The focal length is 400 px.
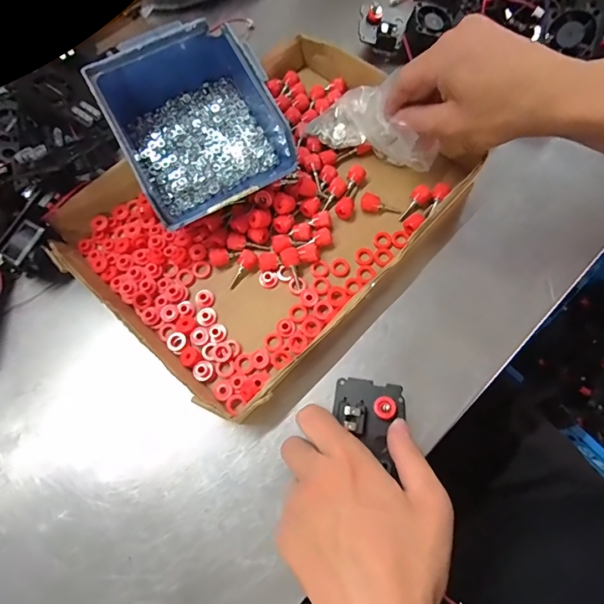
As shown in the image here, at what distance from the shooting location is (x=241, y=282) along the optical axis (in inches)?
13.57

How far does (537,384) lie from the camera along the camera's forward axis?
0.882 metres

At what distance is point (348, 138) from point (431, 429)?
261 mm

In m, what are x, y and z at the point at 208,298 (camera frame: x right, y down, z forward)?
(-0.079, -0.003, 0.336)

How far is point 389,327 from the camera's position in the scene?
12.90 inches

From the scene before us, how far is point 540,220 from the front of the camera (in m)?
0.369

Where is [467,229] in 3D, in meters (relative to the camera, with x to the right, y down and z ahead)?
(0.155, -0.068, 0.373)

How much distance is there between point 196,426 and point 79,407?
98mm

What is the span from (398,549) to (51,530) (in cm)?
25.2

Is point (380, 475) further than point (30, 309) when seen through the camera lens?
No

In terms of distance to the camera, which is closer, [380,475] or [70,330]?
[380,475]

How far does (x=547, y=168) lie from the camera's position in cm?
37.9

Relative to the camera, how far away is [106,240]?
14.04 inches

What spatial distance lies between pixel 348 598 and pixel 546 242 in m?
0.327

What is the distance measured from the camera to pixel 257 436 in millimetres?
306

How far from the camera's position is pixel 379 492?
0.223 m

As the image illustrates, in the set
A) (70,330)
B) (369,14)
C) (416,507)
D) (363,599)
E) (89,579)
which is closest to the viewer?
(363,599)

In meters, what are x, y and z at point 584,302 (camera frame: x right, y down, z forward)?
(0.676, 0.002, 0.951)

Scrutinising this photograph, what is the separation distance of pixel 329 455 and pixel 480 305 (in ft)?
0.631

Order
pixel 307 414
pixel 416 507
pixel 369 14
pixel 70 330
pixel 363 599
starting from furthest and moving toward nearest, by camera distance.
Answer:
pixel 369 14 > pixel 70 330 > pixel 307 414 > pixel 416 507 > pixel 363 599

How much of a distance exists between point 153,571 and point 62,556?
6.8 cm

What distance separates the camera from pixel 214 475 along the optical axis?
29.7cm

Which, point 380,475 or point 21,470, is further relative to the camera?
point 21,470
